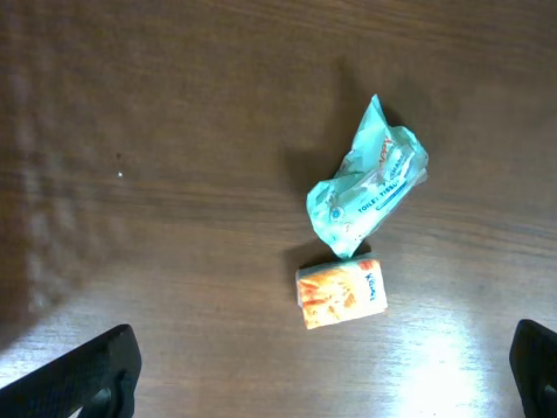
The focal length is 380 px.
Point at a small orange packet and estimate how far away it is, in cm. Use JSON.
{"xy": [341, 295], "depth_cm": 33.3}
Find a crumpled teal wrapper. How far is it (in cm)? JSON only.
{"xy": [369, 192], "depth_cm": 29.4}
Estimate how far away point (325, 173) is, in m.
0.330
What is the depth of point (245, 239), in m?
0.337
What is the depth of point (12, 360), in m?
0.339
